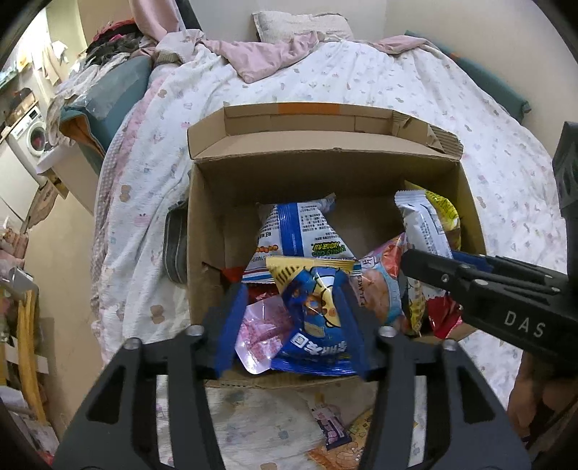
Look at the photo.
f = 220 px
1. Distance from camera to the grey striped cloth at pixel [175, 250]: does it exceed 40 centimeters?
No
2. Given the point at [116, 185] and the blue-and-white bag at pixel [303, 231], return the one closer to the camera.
The blue-and-white bag at pixel [303, 231]
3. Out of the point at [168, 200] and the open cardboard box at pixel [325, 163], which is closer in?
The open cardboard box at pixel [325, 163]
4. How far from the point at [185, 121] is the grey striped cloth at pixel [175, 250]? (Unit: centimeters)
~28.2 centimeters
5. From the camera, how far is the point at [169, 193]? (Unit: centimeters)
~32.1 centimeters
